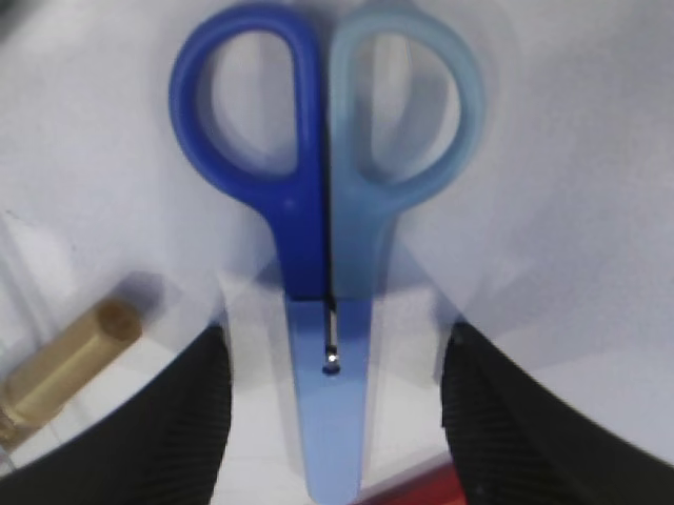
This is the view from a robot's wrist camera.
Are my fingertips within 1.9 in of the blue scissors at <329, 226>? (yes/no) yes
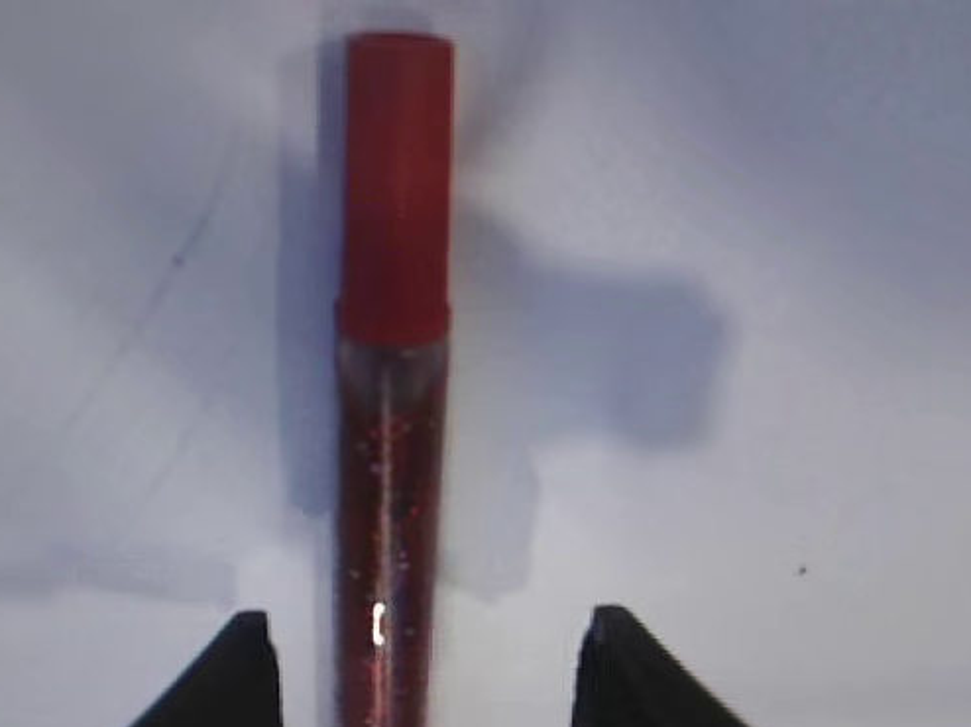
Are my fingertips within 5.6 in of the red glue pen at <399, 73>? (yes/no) yes
